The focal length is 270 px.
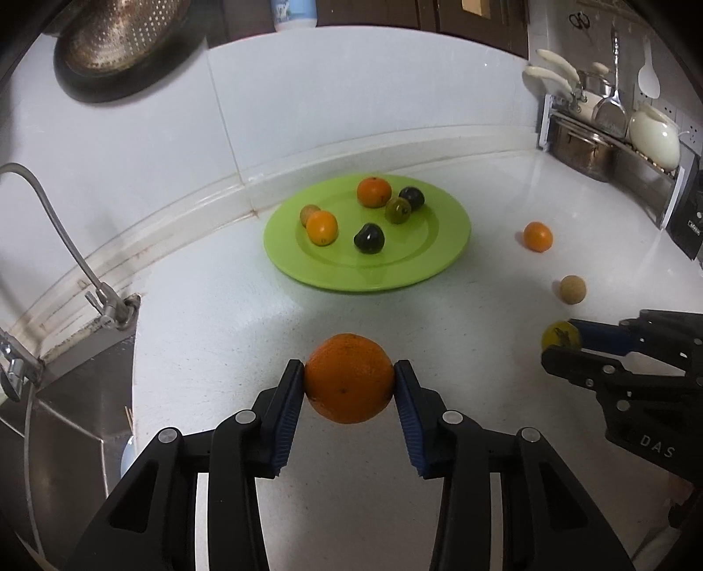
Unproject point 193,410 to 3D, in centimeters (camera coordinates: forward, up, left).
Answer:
(16.8, -8.6, 11.7)

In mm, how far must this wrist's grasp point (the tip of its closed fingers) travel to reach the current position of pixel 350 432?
53

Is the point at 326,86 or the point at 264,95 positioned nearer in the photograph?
the point at 264,95

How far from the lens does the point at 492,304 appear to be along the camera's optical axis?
0.204m

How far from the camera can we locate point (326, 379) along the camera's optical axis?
0.101 metres

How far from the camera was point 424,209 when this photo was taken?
292 mm

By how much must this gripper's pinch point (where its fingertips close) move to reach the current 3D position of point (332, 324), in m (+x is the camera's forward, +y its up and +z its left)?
(0.079, 0.014, 0.012)

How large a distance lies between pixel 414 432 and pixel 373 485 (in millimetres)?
82

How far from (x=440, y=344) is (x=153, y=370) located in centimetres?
24.8

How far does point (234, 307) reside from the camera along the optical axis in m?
0.234

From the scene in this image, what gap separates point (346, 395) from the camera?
0.321 feet

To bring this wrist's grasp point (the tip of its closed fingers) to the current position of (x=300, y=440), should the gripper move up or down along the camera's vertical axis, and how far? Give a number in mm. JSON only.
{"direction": "down", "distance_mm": 55}

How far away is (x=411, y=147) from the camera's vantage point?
0.386 meters

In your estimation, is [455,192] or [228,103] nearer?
[228,103]

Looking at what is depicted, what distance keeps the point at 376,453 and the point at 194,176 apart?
36.3 cm

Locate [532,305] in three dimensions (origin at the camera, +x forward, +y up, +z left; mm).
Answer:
(198, -7, -162)

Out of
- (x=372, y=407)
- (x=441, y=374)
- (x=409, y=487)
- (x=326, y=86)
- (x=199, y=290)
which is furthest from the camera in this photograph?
(x=326, y=86)

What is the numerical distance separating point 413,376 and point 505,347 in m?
0.121

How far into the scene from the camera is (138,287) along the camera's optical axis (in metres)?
0.281

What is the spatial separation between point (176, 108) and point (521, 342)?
0.430 m

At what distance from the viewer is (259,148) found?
30.5cm

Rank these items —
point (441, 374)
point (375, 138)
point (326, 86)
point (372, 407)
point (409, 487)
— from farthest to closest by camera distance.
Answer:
1. point (375, 138)
2. point (326, 86)
3. point (441, 374)
4. point (409, 487)
5. point (372, 407)

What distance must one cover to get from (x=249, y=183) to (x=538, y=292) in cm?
36.4

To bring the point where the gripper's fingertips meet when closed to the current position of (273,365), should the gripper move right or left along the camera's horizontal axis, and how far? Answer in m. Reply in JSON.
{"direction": "left", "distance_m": 0.055}

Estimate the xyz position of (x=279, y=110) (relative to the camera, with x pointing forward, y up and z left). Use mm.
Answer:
(280, 243, 88)

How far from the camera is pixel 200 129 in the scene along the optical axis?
249 millimetres

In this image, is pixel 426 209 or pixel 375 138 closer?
pixel 426 209
